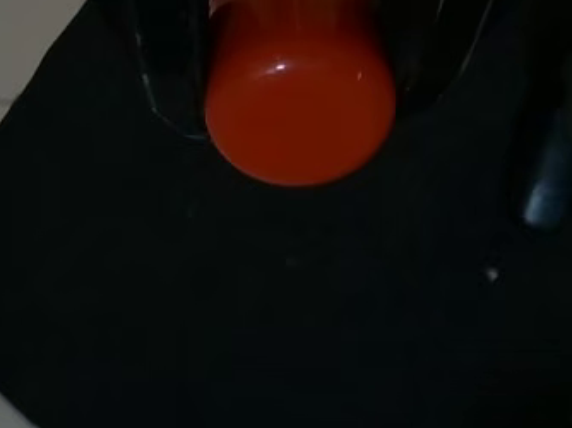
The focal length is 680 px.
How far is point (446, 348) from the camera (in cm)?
61.3
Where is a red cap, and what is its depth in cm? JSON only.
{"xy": [302, 83], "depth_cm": 7.7}
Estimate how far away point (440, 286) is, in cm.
61.5
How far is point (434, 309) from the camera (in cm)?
61.6
